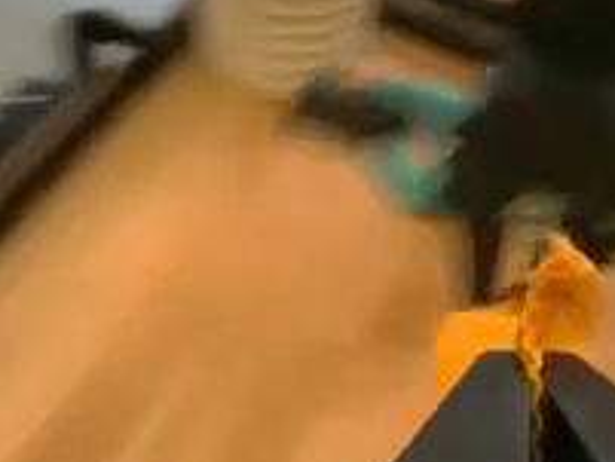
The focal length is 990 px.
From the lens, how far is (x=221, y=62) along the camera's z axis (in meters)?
0.785

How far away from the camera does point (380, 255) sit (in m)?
0.705

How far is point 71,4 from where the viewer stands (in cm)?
209.9

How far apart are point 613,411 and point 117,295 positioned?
0.602 m

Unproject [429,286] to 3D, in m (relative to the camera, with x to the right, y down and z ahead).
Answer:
(0.087, 0.039, 0.693)

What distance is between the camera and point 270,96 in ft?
2.579

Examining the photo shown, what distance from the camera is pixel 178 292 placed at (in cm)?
67.3

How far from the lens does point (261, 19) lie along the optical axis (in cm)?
73.3

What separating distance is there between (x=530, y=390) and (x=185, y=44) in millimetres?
751

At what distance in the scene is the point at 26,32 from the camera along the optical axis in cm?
203.7

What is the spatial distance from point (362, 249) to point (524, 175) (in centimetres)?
42.1

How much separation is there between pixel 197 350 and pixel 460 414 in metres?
0.570

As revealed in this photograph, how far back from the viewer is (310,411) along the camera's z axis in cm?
62.4

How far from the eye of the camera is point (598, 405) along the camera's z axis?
86 millimetres

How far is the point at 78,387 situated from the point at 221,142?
22.3 centimetres

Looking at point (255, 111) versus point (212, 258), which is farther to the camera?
point (255, 111)

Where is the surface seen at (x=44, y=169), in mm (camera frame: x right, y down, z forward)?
(-179, -42, 718)

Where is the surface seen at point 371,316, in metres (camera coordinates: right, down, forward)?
(0.045, 0.058, 0.673)

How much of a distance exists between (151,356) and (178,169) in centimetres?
15.7
